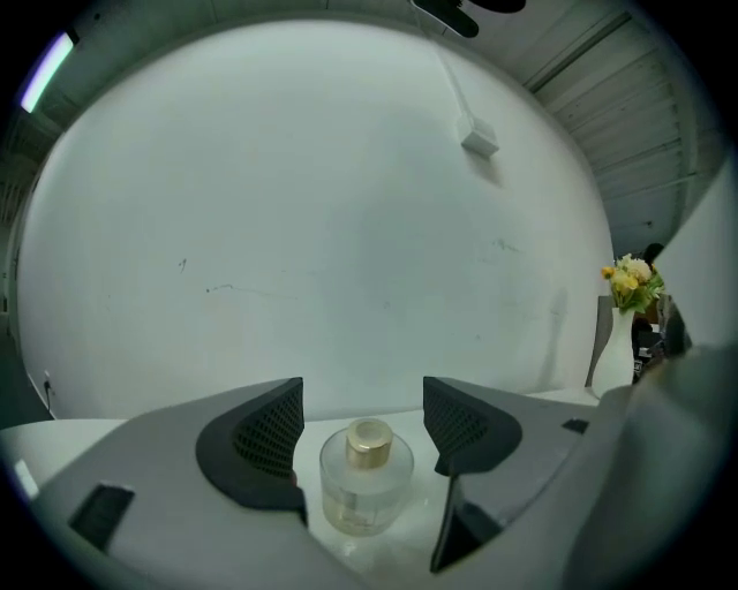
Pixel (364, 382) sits 0.239 metres from the camera.
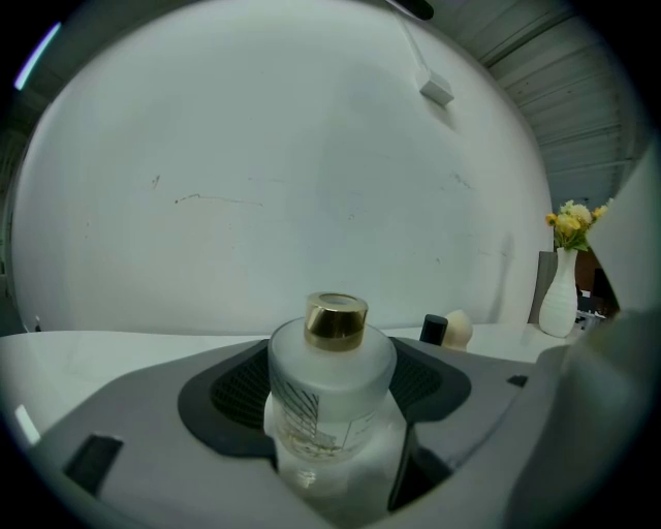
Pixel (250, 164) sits 0.179 metres from the camera.
